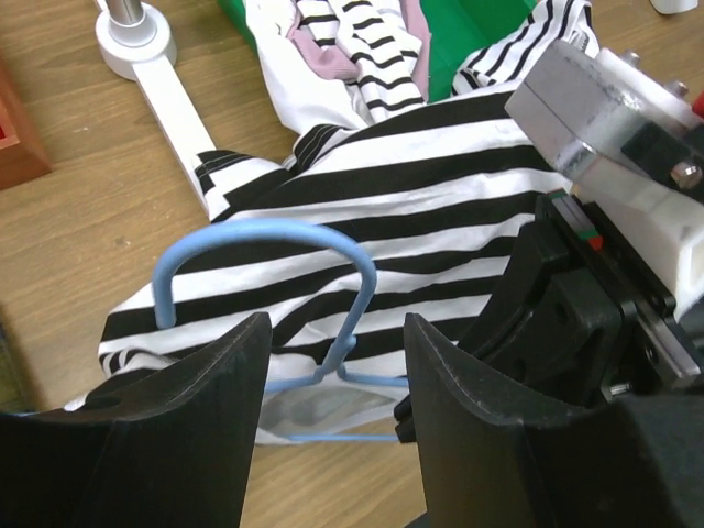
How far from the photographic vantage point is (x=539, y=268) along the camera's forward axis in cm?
15.1

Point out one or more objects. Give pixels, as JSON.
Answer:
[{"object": "light-blue wire hanger", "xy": [264, 233]}]

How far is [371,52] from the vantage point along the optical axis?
1.113ft

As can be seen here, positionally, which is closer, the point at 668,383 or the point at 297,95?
the point at 668,383

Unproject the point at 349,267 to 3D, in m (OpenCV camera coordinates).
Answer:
(-0.004, -0.001, 0.319)

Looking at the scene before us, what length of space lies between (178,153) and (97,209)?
7.9cm

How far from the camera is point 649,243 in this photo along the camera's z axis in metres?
0.131

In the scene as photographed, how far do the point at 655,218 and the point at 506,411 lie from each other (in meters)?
0.095

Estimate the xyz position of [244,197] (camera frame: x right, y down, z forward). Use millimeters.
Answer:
(-84, -55, 329)

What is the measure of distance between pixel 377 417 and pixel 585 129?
0.924ft

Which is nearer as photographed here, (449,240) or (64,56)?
(449,240)

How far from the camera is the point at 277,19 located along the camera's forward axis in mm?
329

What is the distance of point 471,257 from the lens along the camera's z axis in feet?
1.069

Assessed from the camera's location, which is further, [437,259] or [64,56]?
[64,56]

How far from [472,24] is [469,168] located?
0.242 metres

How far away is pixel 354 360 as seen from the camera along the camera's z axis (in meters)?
0.328

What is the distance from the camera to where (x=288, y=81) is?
1.026ft

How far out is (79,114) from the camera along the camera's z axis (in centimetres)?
35.3
